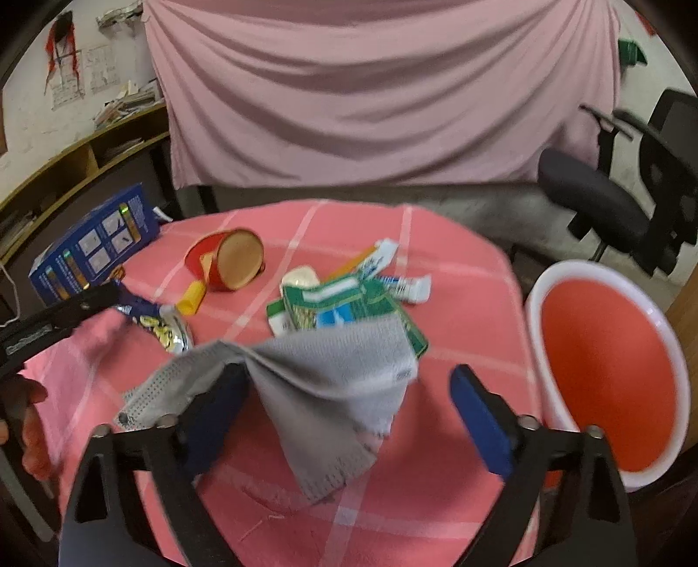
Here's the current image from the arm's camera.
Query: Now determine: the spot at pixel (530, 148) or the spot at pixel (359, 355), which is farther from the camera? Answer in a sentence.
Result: Comparing how far the spot at pixel (530, 148) and the spot at pixel (359, 355) are from the camera, the farther is the spot at pixel (530, 148).
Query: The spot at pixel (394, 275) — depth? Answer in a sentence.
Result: Seen from the camera, the spot at pixel (394, 275) lies at a depth of 216 mm.
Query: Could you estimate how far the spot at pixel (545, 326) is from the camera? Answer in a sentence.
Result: From the viewpoint of this photo, the spot at pixel (545, 326) is 229 mm away.
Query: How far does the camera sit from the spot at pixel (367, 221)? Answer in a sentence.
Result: The range from the camera to the spot at pixel (367, 221) is 276 mm.
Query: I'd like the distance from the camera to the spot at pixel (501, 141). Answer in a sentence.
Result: The distance between the camera and the spot at pixel (501, 141) comes out to 716 mm.
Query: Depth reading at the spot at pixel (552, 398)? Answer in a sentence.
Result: From the look of it, the spot at pixel (552, 398) is 136 mm from the camera.
